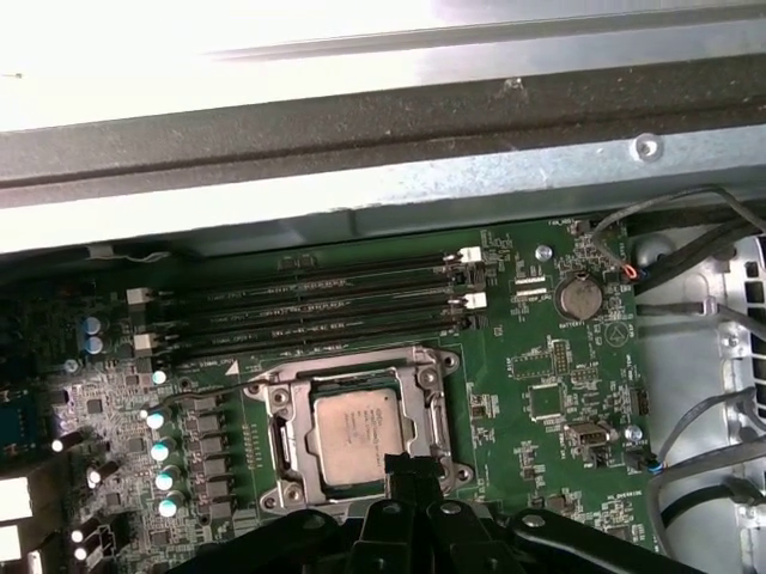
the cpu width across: 4.3 cm
